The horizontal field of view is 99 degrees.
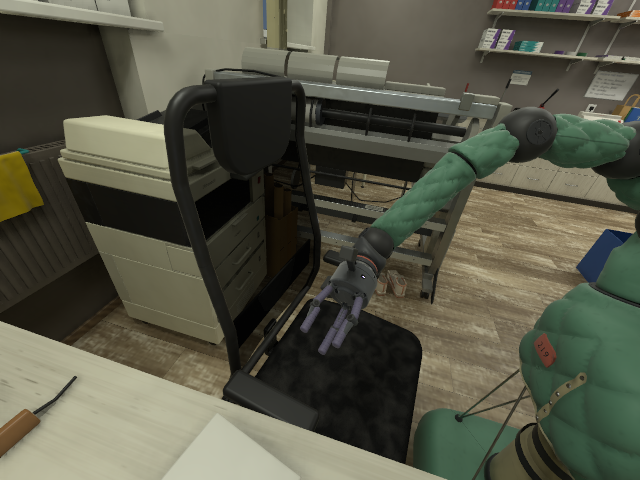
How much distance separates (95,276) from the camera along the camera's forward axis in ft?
4.65

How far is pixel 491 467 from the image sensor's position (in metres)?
0.88

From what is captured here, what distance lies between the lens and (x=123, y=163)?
0.92 metres

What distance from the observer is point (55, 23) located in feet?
3.42

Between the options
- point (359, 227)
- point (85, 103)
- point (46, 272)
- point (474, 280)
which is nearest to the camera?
point (46, 272)

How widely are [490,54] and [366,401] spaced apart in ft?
14.04

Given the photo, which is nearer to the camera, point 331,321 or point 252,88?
point 252,88

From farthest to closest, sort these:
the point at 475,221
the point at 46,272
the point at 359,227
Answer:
the point at 475,221, the point at 359,227, the point at 46,272

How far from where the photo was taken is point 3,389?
1.615ft

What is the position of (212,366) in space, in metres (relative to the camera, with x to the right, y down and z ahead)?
(-0.520, 0.612, 1.331)

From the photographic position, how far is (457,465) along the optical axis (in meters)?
0.92

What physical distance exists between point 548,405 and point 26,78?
6.073 ft

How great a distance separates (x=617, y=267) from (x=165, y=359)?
65.33 inches

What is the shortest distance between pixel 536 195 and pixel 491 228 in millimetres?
1413

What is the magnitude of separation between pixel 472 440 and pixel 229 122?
126.0 cm

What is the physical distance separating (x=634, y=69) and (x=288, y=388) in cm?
495.7

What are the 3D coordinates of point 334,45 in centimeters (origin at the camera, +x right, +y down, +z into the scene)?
(19.9, -266.7, 377.2)

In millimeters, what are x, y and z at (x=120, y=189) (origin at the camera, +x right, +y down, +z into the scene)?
(-714, -181, 985)

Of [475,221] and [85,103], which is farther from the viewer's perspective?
[475,221]

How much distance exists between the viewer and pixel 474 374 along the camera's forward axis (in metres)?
1.41

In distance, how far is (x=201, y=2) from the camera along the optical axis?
4.952ft

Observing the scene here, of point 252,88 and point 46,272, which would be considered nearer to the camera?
point 252,88

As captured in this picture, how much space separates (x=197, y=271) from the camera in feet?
3.63
